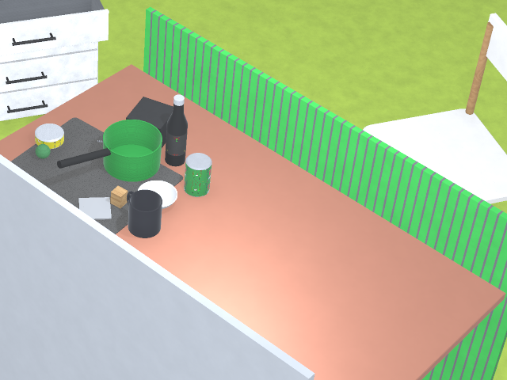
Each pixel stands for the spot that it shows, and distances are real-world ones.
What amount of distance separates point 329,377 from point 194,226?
0.626 metres

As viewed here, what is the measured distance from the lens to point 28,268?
10.522 feet

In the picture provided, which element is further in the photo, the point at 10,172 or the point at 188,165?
the point at 188,165

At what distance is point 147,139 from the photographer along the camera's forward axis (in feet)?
12.623

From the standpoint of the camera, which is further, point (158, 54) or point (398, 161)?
point (158, 54)

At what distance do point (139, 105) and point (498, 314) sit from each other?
3.975ft

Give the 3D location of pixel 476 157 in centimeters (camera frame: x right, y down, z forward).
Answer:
(72.3, -10.4, 424.2)

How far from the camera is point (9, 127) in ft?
15.938

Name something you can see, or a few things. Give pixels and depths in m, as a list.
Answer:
- tile [96,207]: 3.656 m
- block [119,196]: 3.643 m

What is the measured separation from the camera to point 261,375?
2.758 metres

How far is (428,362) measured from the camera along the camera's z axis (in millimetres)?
3345

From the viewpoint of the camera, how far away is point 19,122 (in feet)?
16.032

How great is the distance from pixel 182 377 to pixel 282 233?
78.7cm

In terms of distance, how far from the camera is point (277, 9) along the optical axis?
5.602m

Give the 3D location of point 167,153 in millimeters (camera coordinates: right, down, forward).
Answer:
(-250, -107, 3806)

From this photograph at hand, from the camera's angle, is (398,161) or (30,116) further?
(30,116)

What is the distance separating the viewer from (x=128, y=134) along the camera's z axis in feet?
12.625

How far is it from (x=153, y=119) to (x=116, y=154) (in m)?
0.199
